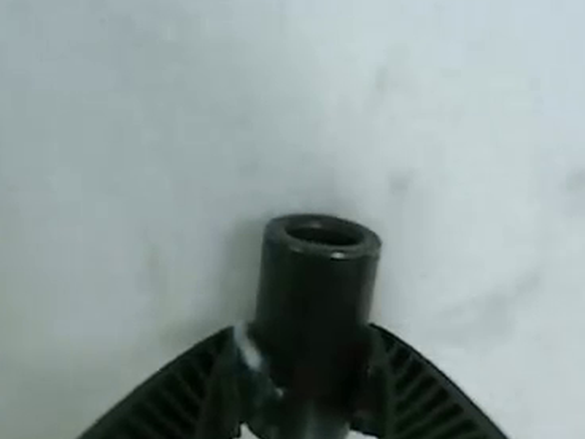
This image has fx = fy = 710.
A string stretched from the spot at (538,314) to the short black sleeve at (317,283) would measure 3.9 centimeters.
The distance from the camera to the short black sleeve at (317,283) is 10.8 centimeters.
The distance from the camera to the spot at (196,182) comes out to 12.4 centimeters.
